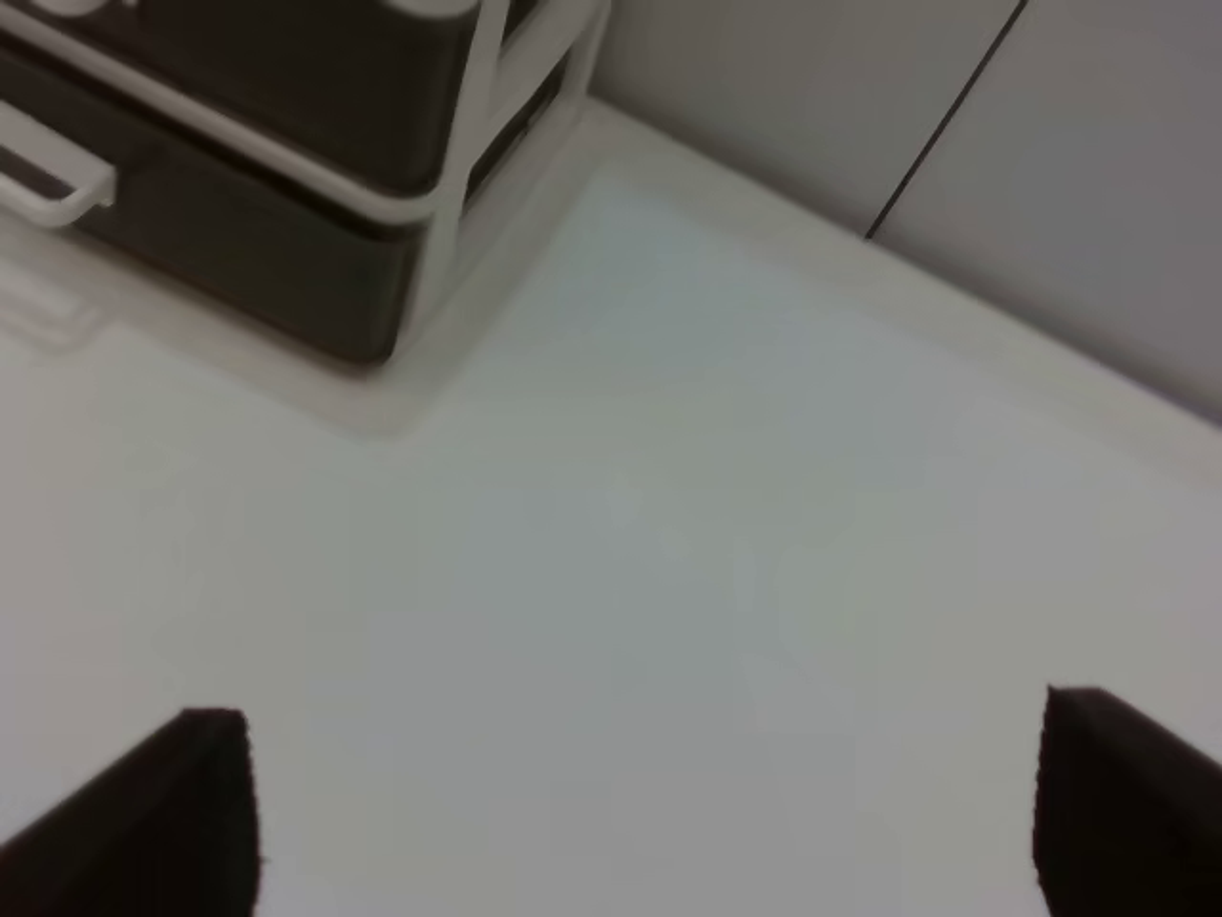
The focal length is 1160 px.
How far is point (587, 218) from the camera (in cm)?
59.3
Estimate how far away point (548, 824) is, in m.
0.429
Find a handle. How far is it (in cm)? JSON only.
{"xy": [52, 180], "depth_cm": 45.4}
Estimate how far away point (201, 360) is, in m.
0.484
